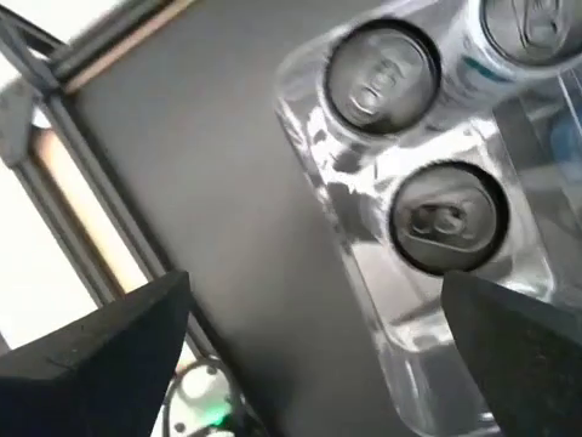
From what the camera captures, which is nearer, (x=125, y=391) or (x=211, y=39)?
(x=125, y=391)

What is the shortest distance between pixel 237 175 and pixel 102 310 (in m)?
0.280

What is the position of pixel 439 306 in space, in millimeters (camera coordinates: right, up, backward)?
(128, -76, -340)

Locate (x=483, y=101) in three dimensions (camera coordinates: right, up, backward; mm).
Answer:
(112, 68, -230)

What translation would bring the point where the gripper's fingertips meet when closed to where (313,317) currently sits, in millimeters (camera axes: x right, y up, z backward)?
(11, -69, -243)

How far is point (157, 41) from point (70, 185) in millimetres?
153

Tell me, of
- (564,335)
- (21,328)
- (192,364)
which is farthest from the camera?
(21,328)

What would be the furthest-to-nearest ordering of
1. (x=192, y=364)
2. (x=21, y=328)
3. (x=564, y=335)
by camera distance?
(x=21, y=328) > (x=192, y=364) > (x=564, y=335)

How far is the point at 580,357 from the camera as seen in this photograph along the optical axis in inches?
2.54

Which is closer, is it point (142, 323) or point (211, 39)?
point (142, 323)

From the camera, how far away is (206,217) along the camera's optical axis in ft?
1.173

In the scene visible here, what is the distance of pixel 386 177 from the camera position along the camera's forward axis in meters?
0.338

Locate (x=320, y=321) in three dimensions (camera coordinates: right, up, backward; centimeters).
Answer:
(2.6, -9.2, -35.2)

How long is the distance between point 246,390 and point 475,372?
307 mm

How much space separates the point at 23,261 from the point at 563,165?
0.480m

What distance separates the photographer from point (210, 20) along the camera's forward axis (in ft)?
1.145

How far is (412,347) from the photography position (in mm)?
344

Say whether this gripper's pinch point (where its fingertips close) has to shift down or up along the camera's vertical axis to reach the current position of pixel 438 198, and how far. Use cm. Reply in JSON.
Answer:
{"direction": "up", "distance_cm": 2.9}

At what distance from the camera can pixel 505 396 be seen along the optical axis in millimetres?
83

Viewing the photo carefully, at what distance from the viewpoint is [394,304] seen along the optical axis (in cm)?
34.4

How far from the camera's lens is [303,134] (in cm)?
34.4

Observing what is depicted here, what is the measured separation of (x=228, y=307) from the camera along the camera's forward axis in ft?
1.179

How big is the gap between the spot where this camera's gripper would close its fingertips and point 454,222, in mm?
98

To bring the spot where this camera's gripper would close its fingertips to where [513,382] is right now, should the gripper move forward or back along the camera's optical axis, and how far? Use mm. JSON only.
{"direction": "back", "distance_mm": 29}

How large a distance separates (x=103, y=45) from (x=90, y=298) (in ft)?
0.745

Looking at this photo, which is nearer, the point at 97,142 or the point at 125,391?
the point at 125,391

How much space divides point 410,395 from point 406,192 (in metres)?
0.240
